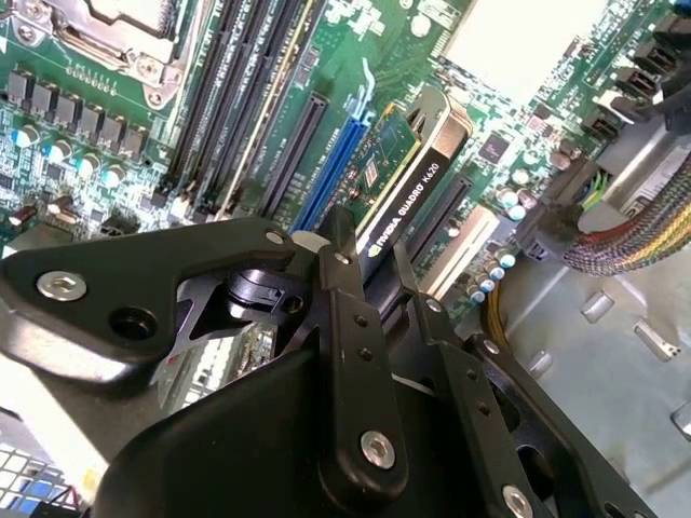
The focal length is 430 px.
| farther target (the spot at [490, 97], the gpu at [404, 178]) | the spot at [490, 97] |
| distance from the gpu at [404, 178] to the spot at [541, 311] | 5.0 inches |
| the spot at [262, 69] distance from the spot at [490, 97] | 4.2 inches |
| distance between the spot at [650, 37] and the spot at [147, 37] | 8.6 inches |
